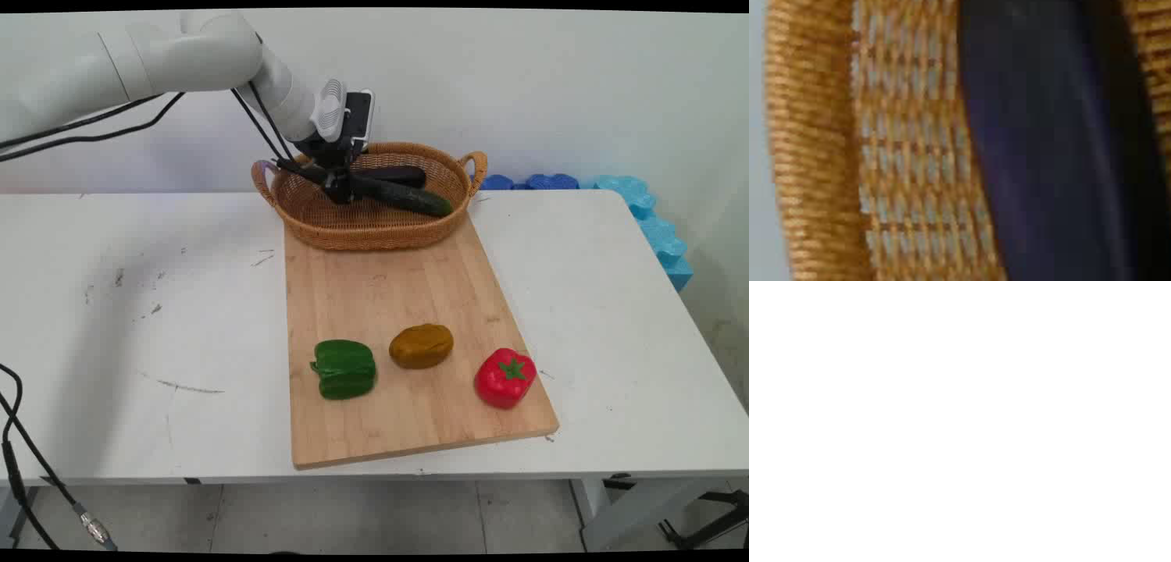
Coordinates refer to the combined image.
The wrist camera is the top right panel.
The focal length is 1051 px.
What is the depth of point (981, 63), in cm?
27.9
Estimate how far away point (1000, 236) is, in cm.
27.6
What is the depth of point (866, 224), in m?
0.289
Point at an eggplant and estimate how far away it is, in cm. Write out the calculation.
Pixel: (1056, 161)
Endpoints: (994, 238), (1168, 200)
Size in pixels = √((1168 - 994)² + (238 - 200)²) = 178 px
Real size ≈ 4.7 cm
Distance from the camera = focal length · real size / size in pixels = 1051 · 4.7 / 178 = 27.8 cm
